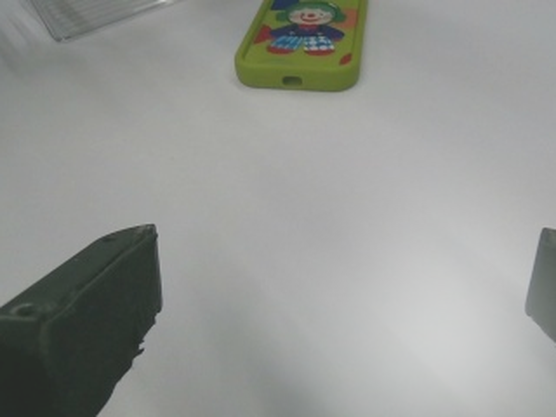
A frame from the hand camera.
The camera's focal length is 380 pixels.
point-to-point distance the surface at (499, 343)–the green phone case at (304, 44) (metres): 0.196
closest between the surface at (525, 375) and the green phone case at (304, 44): surface at (525, 375)
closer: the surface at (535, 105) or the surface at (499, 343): surface at (499, 343)
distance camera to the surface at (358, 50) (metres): 0.224
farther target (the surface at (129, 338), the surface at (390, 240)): surface at (390, 240)
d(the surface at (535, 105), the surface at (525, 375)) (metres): 0.150
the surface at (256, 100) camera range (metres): 0.223
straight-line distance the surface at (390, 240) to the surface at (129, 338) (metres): 0.110
